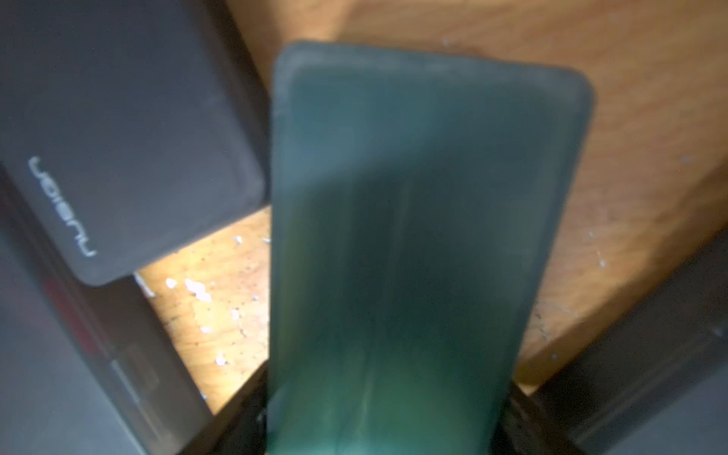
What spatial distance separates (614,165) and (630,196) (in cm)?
1.1

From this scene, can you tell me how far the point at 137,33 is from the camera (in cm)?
5.7

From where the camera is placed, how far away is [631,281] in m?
0.081

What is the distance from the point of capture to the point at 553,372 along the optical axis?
0.092m

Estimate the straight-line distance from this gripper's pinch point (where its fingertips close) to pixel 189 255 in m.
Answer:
0.084

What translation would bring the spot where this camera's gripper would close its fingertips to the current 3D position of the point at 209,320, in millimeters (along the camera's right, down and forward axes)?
(-70, -15, 10)

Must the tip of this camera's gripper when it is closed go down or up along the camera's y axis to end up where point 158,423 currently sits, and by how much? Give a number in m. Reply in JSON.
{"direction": "down", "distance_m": 0.018}

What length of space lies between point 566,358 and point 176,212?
5.23 inches

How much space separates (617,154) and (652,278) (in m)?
0.040

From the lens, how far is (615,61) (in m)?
0.068

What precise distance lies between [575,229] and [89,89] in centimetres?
13.7

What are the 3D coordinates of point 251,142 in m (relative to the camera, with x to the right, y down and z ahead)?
(-0.030, -0.020, 0.065)

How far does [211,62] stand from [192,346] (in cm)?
10.4

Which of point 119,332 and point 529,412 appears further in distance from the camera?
point 119,332

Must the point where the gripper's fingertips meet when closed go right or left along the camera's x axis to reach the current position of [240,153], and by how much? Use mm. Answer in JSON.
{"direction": "left", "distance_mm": 37}

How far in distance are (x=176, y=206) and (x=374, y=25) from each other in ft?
0.236

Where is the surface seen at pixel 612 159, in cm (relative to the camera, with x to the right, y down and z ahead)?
(7.1, -1.8, 7.3)

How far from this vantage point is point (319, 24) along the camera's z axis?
73 millimetres

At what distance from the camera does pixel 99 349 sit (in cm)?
8.6

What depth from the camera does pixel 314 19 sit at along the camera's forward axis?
0.073 meters

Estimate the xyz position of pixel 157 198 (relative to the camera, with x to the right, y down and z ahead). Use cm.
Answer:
(-5.6, -0.7, 6.8)

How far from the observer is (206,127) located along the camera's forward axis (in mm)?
62

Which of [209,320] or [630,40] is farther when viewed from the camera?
[209,320]

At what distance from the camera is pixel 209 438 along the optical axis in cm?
6.2
